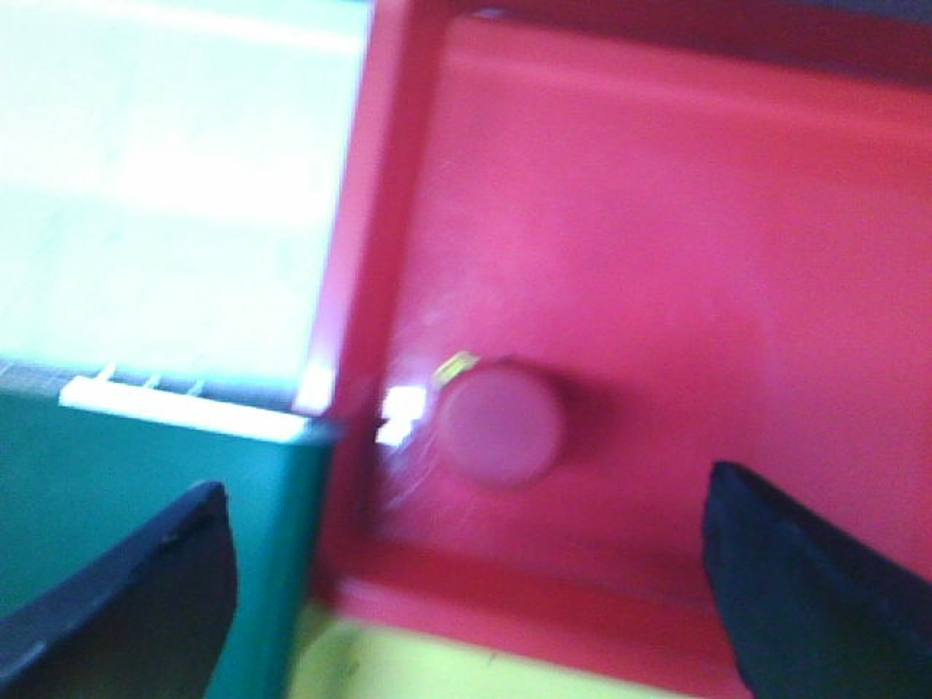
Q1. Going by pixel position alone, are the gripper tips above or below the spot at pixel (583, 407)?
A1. below

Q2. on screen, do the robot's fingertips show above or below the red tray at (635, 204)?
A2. below

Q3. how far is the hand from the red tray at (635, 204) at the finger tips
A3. 7.6 in

